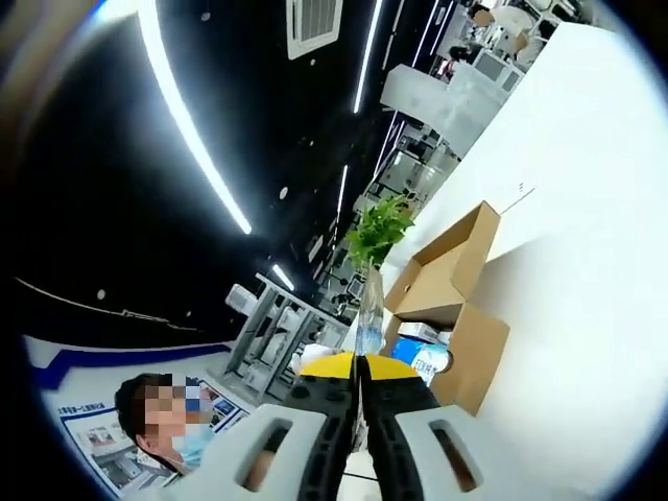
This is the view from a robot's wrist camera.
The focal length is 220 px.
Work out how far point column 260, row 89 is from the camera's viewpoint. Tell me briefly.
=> It's 5.7 ft away.
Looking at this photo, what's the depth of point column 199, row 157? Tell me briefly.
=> Looks like 5.3 ft.
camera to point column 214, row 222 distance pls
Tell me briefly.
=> Roughly 7.9 ft.
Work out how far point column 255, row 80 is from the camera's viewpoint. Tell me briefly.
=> 5.2 ft, roughly.
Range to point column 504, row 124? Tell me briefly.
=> Depth: 1.5 ft.
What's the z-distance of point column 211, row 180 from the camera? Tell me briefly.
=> It's roughly 6.2 ft from the lens.
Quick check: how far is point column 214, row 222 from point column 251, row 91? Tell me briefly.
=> Approximately 5.4 ft.
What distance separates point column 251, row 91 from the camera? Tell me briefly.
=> Point column 251, row 91 sits about 5.4 ft away.
